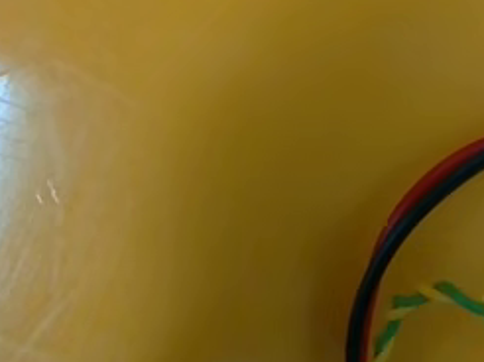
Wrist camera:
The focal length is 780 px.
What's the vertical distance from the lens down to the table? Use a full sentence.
The lens's height over the table is 8.0 centimetres.
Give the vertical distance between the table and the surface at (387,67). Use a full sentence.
Measured up from the table, the surface at (387,67) is at 0.0 centimetres.
